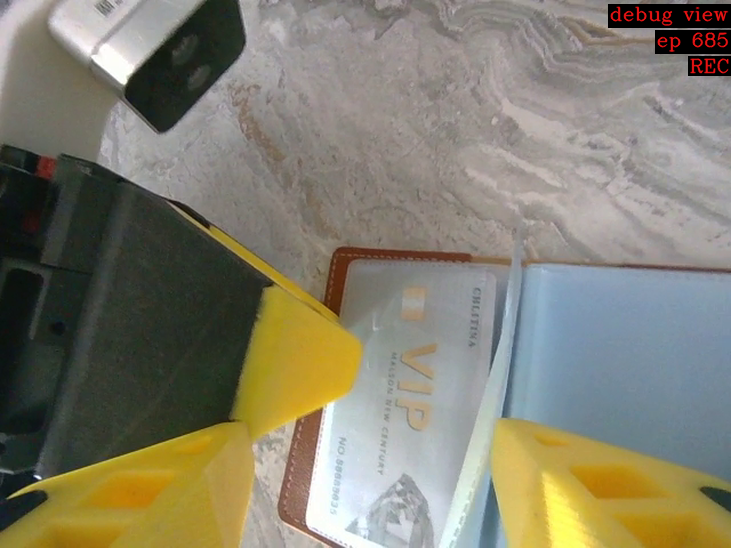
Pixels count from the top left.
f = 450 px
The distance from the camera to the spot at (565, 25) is 6 inches.
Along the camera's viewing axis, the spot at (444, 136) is 6 inches out.
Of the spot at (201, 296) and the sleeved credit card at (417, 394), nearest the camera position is the spot at (201, 296).
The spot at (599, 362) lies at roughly 5 inches from the camera.
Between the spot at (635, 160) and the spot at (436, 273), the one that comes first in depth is the spot at (635, 160).
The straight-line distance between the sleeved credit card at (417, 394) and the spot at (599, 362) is 2 inches.
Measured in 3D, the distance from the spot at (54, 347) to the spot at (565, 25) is 7 inches.
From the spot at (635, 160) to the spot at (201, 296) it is 5 inches.
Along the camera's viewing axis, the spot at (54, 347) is 4 inches out.
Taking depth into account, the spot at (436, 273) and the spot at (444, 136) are 2 inches apart.
